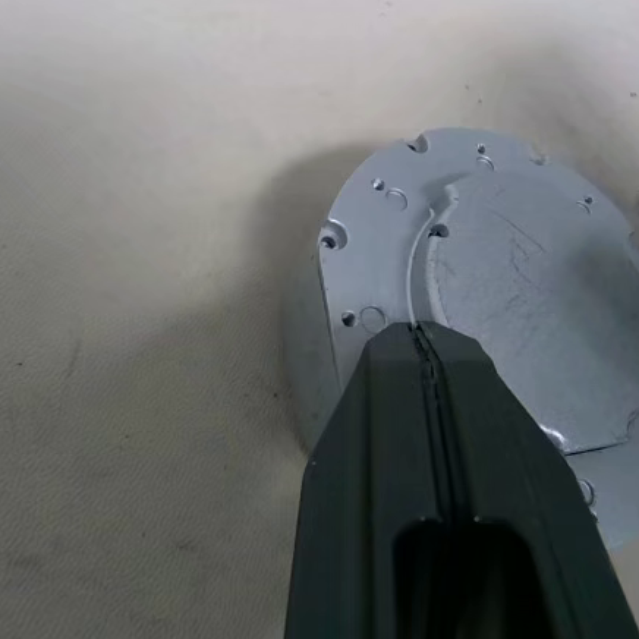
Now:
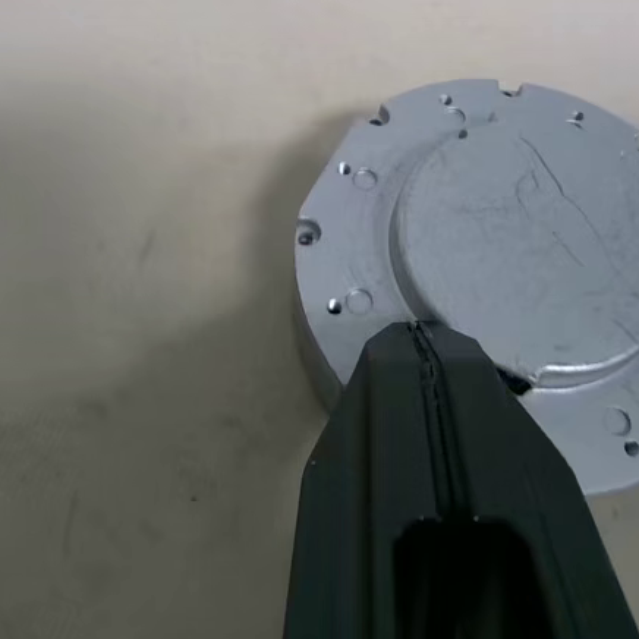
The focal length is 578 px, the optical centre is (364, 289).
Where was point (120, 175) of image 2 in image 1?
[30, 271]
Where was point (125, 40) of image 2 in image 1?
[24, 103]
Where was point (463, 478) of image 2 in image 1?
on the gripper
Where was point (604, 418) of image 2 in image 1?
hidden
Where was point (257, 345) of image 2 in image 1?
[200, 453]
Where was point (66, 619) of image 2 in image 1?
out of view
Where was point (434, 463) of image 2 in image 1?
on the gripper
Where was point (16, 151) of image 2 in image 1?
out of view
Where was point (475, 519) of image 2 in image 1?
on the gripper
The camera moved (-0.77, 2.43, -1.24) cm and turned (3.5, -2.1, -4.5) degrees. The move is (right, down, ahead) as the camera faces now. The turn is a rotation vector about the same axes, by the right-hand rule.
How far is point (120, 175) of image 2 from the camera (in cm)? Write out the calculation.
Match in image 1: (30, 271)
Lens distortion: small
Corrected for the turn = (30, 271) rotated by (-3.5, 2.1, 4.5) degrees = (59, 282)
Disparity in y = 282 - 175 = 107 px
Pixels from centre = 282 - 289 = -7 px
Depth = (focal length * move down - pixels from centre * move ahead) / disparity = (578 * 2.43 - (-7) * (-1.24)) / 107 = (1404.54 - 8.68) / 107 = 1395.86 / 107 = 13.0 cm
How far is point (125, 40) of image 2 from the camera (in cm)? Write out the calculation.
Match in image 1: (24, 103)
Lens distortion: small
Corrected for the turn = (24, 103) rotated by (-3.5, 2.1, 4.5) degrees = (71, 120)
Disparity in y = 120 - 40 = 80 px
Pixels from centre = 120 - 289 = -169 px
Depth = (focal length * move down - pixels from centre * move ahead) / disparity = (578 * 2.43 - (-169) * (-1.24)) / 80 = (1404.54 - 209.56) / 80 = 1194.98 / 80 = 14.9 cm
